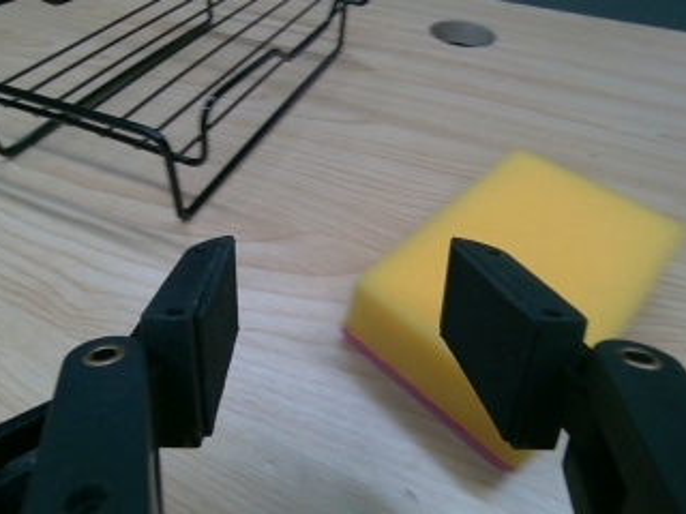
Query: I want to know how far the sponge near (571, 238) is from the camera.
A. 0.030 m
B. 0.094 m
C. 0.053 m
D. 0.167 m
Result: D. 0.167 m
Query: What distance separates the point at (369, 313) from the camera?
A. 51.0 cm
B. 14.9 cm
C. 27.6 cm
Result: B. 14.9 cm
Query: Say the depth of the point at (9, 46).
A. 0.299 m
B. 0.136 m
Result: A. 0.299 m
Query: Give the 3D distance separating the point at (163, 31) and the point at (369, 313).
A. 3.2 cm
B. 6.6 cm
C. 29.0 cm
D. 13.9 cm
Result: C. 29.0 cm
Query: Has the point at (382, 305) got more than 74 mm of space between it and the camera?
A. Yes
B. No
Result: A. Yes
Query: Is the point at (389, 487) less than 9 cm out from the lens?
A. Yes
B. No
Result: B. No
